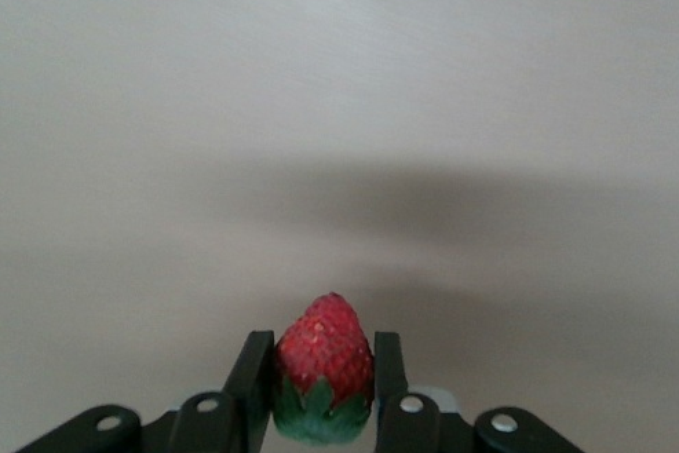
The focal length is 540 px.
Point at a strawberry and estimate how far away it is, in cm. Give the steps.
Location: (321, 368)
Edges: (323, 295), (323, 444)
Apparent size = 444 − 295 = 149 px
Actual size ≈ 3.9 cm
Distance from the camera = focal length × actual size / apparent size = 540 × 3.9 / 149 = 14.1 cm
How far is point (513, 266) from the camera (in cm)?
24.7
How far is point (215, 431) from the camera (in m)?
0.106
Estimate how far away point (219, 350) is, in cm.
26.2
